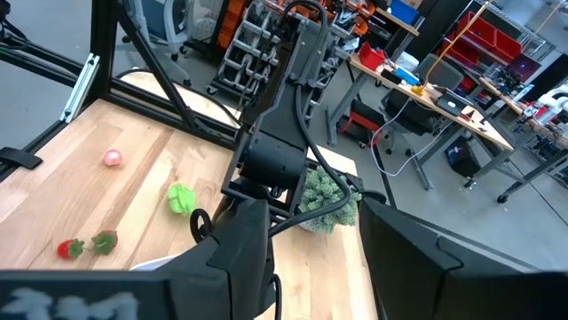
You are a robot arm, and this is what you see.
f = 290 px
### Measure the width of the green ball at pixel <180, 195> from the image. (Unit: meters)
0.048 m

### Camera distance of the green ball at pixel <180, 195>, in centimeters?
53.6 cm

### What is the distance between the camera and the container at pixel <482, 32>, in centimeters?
450.0 cm

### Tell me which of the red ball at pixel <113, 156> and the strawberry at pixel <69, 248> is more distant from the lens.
the red ball

